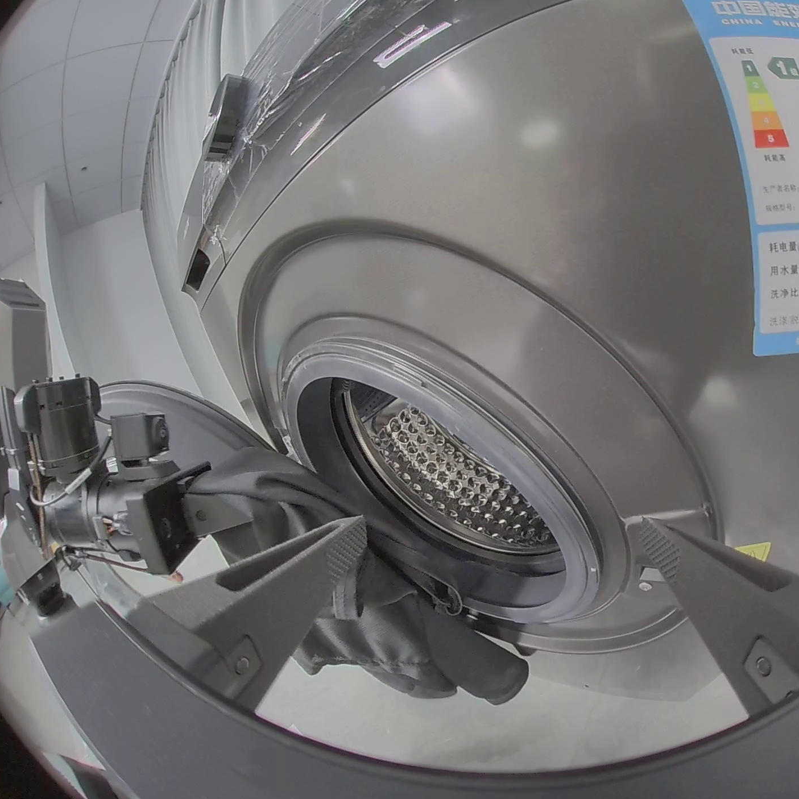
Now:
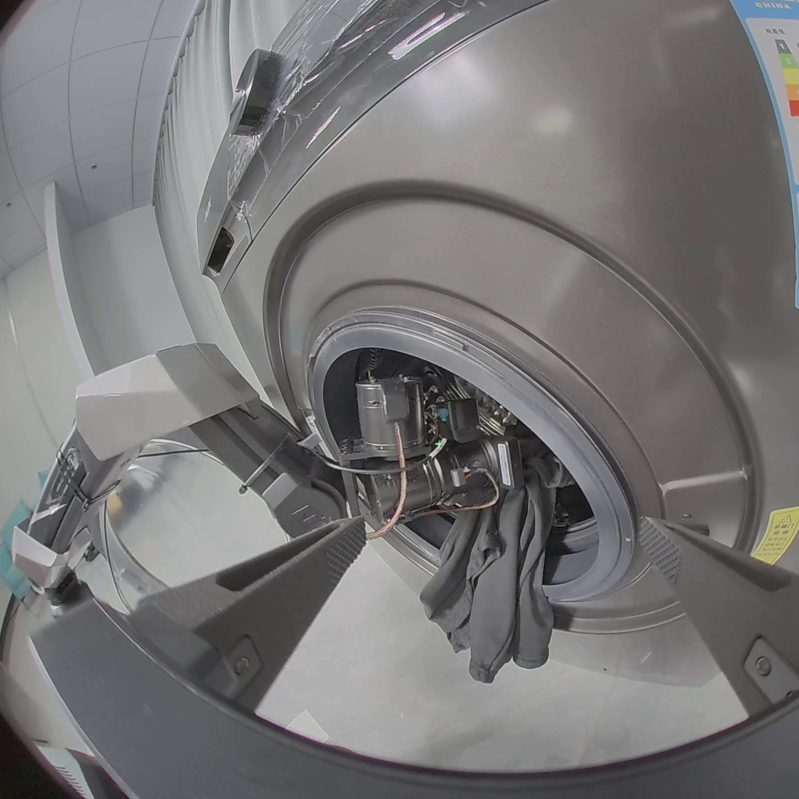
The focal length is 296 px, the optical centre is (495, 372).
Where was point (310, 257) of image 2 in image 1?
[280, 285]
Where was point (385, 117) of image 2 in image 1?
[344, 153]
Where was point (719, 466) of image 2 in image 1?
[679, 504]
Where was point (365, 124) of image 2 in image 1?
[326, 159]
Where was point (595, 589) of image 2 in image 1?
[568, 612]
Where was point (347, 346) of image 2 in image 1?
[316, 374]
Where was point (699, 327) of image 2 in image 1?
[654, 375]
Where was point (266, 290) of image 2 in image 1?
[241, 312]
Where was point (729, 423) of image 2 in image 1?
[687, 465]
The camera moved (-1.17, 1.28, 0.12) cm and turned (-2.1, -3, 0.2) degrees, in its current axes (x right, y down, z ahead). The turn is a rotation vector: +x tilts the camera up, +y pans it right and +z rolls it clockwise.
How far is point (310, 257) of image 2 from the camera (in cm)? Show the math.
In image 1: (280, 285)
Lens distortion: too large to triangulate
Depth by eye ≈ 17.6 cm
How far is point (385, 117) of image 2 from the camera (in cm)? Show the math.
In image 1: (344, 153)
Lens distortion: too large to triangulate
Depth by eye ≈ 9.7 cm
